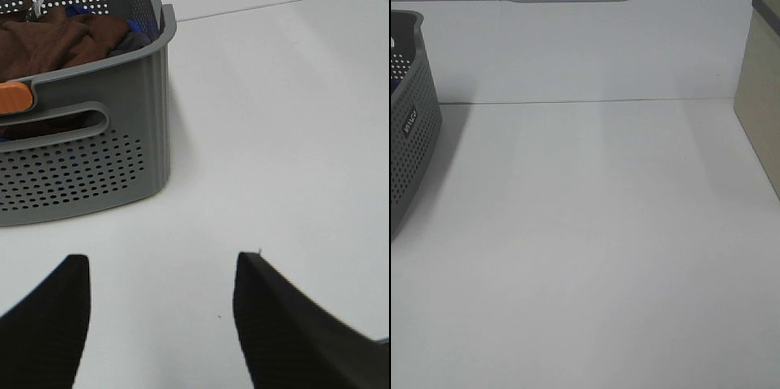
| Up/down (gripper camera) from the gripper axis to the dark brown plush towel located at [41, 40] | up |
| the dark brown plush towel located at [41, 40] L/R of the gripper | left |
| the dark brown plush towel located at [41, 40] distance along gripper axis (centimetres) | 34.7 |
